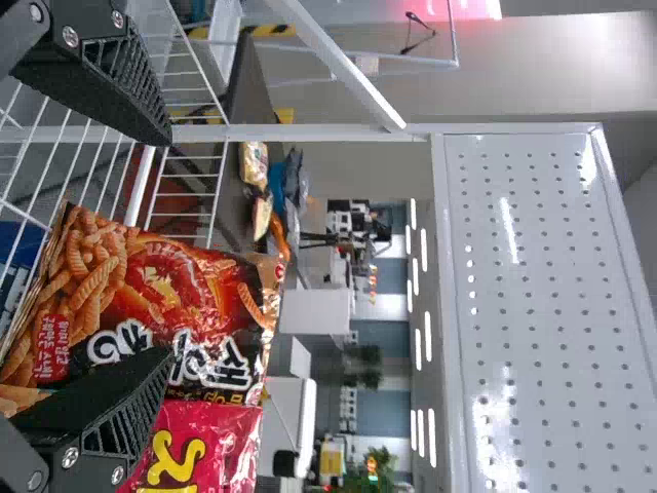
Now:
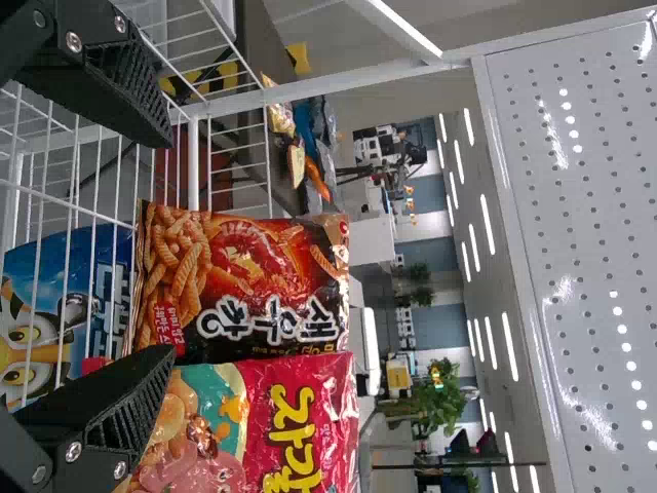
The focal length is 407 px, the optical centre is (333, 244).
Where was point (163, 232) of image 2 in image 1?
[80, 238]
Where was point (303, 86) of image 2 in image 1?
[271, 129]
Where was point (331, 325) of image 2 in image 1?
[243, 373]
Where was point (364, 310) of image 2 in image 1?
[307, 382]
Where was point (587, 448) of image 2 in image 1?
out of view
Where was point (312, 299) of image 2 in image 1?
[228, 340]
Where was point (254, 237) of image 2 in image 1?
[178, 262]
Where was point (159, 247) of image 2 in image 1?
[71, 253]
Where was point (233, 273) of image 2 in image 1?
[146, 296]
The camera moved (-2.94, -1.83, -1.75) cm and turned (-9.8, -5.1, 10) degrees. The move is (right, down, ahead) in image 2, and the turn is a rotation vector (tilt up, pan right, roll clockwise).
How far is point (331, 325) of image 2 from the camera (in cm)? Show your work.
In image 1: (243, 373)
Lens distortion: small
Corrected for the turn = (243, 373) rotated by (9.8, 5.1, -10) degrees = (300, 308)
Shift in x = 300 − 331 = -31 px
Pixels from centre = 300 − 333 = -33 px
Depth = (focal length × move right − pixels from centre × move ahead) / shift = (407 × (-2.94) − (-33) × (-1.75)) / (-31) = (-1196.58 − 57.75) / (-31) = -1254.33 / (-31) = 40.5 cm
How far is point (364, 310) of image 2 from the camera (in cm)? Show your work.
In image 1: (307, 382)
Lens distortion: small
Corrected for the turn = (307, 382) rotated by (9.8, 5.1, -10) degrees = (361, 307)
Shift in x = 361 − 364 = -3 px, too small to triangulate
Depth ≈ 342.6 cm
